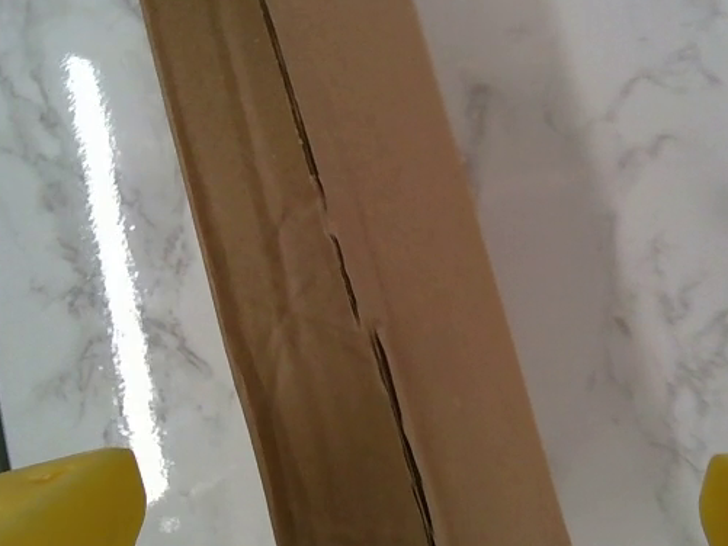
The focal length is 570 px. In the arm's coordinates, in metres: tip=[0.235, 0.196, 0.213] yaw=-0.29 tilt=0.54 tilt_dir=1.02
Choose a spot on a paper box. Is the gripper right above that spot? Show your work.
Paper box: at (332, 269)
Where the gripper would land: (398, 432)
Error right in the image ≈ -0.015 m
Error up in the image ≈ 0.037 m
Image right, in the arm's axes = (cos(yaw), sin(yaw)) = (cos(-0.29), sin(-0.29)) = (0.958, -0.286)
Image up, in the arm's axes = (-sin(yaw), cos(yaw)) = (0.286, 0.958)
Move = error right * image right + error up * image up = -0.015 * (0.958, -0.286) + 0.037 * (0.286, 0.958) = (-0.004, 0.040) m
Goal = tip + move = (0.235, 0.196) + (-0.004, 0.040) = (0.231, 0.236) m
Distance to move = sqrt((-0.004)^2 + 0.040^2) = 0.040 m
Lined up (within 0.02 m)? 0.040 >= 0.02, so no
